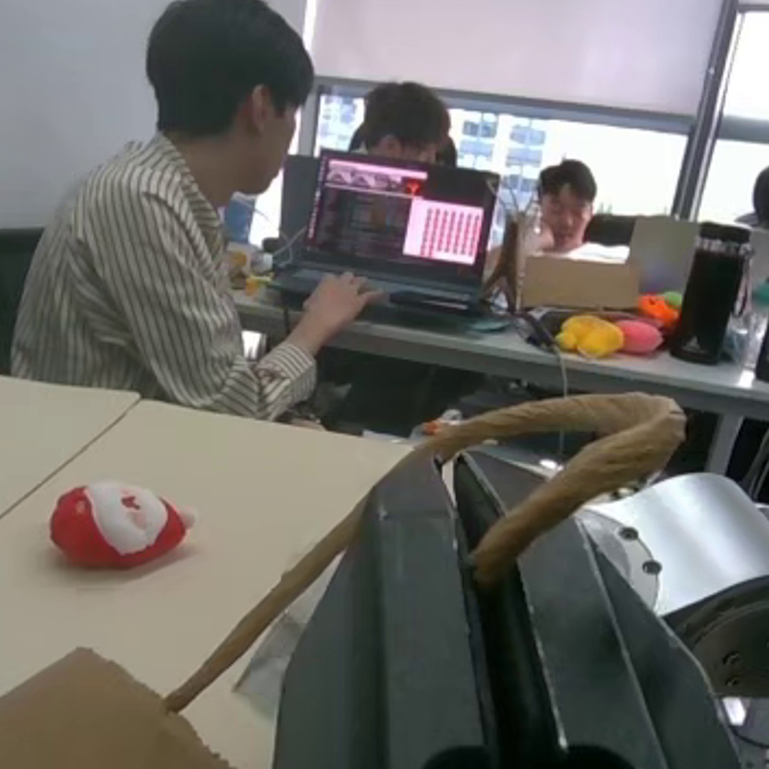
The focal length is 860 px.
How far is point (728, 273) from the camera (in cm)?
121.1
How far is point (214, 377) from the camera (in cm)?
97.7
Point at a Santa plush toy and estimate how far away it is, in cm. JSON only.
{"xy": [105, 523], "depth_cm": 49.7}
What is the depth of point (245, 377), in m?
1.001
